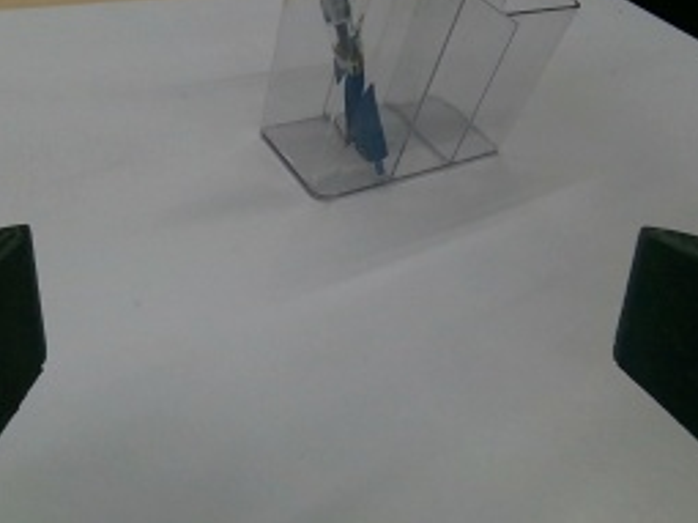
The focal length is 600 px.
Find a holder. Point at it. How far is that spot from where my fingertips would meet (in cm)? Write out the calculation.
Where the fingertips would meet: pixel (343, 251), depth ~ 11.2 cm
Holder: pixel (436, 88), depth ~ 26.2 cm
Ahead = object depth - fingertip depth = 26.2 - 11.2 = 15.0 cm
Right of the fingertips ~ 5.5 cm
Down from the fingertips ~ -6.9 cm
Straight-line distance = sqrt(ahead**2 + right**2 + down**2) = sqrt(15.0**2 + 5.5**2 + (-6.9)**2) = 17.4 cm
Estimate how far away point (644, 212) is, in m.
0.32
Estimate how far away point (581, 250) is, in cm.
28.5
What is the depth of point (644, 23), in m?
0.53
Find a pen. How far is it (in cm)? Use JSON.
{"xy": [354, 78], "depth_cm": 23.5}
